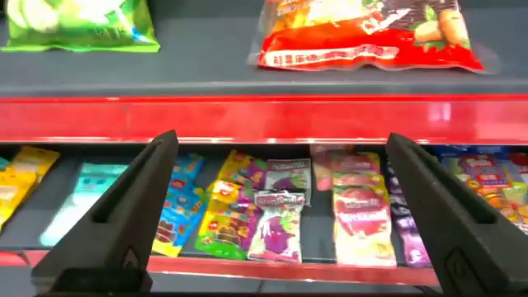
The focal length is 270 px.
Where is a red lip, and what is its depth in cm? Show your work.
Position in the image: (264, 120)
Endpoints: (264, 96), (264, 143)
Size in the image = 143 − 96 = 47 px
Actual size ≈ 3.8 cm
Distance = focal length × actual size / size in the image = 270 × 3.8 / 47 = 21.8 cm
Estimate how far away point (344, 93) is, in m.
0.210
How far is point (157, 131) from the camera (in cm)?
23.0
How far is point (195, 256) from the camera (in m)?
0.535
